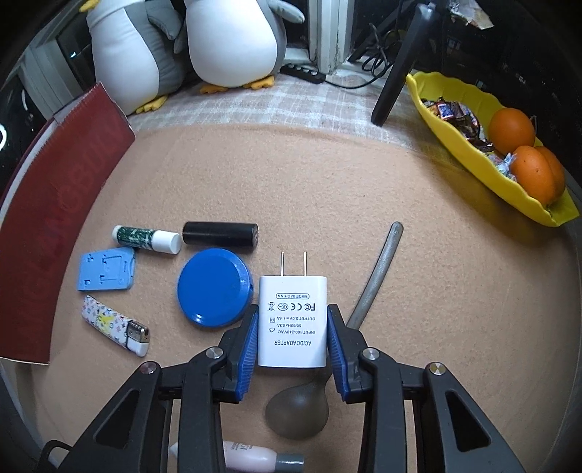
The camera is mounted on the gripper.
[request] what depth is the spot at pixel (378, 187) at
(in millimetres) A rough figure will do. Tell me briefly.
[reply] Looks like 165 mm.
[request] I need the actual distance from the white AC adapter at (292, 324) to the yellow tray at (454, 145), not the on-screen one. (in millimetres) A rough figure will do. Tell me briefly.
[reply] They're about 193 mm apart.
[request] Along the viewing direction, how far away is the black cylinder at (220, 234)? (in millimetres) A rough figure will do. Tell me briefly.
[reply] The black cylinder at (220, 234) sits about 139 mm away.
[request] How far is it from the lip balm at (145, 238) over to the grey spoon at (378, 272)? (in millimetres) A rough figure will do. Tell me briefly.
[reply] roughly 167 mm
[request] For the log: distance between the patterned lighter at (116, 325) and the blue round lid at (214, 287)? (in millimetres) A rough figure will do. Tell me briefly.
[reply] Roughly 91 mm.
